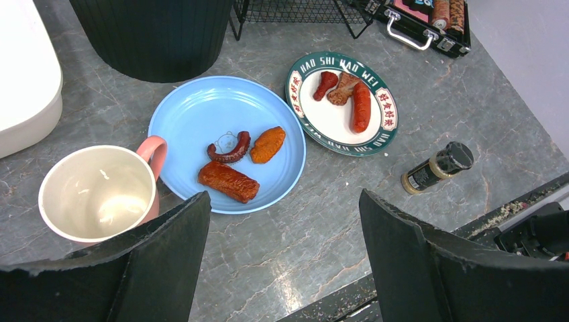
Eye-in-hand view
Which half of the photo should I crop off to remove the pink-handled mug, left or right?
left
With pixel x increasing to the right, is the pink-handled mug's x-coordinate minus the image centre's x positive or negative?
negative
